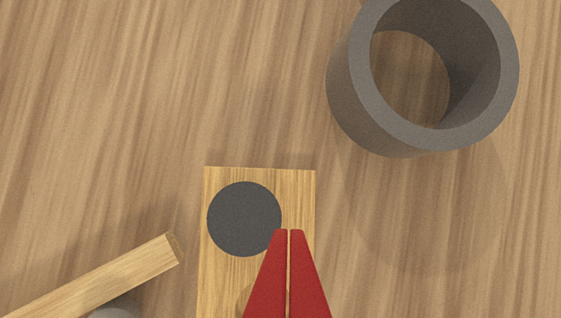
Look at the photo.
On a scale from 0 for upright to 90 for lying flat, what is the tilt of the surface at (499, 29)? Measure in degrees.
About 90°.
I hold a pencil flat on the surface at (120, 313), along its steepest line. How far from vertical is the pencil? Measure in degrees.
About 0°.
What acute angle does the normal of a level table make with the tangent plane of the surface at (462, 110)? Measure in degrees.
About 0°.
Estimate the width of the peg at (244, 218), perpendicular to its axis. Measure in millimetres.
About 34 millimetres.
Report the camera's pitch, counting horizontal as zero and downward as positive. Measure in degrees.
About 81°.
